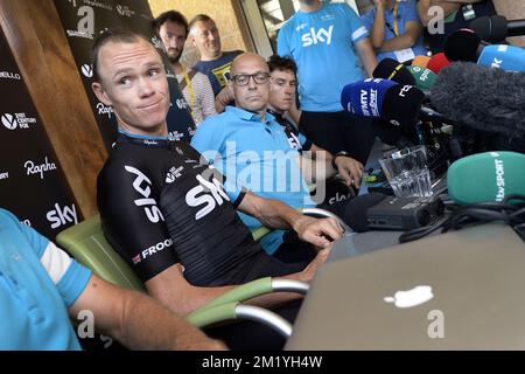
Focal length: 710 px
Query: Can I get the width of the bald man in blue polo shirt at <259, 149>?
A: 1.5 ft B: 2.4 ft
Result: A
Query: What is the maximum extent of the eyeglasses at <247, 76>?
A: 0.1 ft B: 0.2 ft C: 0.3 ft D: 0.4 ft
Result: D
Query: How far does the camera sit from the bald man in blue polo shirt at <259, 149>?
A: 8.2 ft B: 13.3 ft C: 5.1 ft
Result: A
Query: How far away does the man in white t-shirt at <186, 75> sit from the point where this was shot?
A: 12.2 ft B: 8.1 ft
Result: A
